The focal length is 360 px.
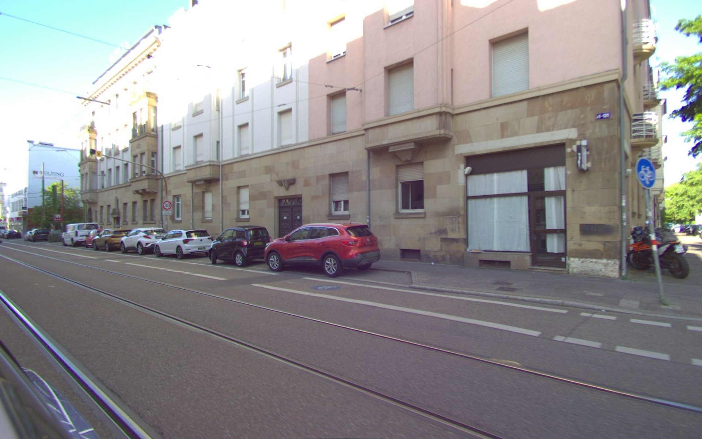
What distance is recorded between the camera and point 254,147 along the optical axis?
2023cm

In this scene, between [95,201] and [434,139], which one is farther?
[95,201]

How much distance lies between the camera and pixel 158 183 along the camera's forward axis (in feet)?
94.5

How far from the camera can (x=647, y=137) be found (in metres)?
13.3

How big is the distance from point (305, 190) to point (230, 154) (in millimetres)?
7083

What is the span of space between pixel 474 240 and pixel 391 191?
11.9 feet

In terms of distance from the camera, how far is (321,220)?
16.7 metres

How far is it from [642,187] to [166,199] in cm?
2862

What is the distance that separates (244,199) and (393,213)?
10.6 m

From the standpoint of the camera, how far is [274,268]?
1264 centimetres

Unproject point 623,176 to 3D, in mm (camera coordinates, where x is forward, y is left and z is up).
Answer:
(9776, -7448, 1095)

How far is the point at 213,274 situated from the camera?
12.7 meters

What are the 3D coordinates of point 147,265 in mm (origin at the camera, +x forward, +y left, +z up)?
(16926, 9170, -2105)

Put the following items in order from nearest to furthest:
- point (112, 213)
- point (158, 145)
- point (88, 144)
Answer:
point (158, 145)
point (112, 213)
point (88, 144)

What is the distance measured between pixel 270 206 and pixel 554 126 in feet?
43.9

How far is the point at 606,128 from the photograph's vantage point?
9.62 m

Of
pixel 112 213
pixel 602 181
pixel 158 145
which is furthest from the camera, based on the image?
pixel 112 213

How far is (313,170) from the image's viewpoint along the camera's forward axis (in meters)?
17.1

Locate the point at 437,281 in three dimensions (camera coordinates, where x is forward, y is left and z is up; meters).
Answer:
(9.69, -2.43, -1.63)

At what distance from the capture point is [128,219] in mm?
33214

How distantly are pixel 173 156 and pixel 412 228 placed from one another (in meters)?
21.4

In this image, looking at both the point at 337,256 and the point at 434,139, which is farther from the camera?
the point at 434,139

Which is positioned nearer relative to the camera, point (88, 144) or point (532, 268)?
point (532, 268)
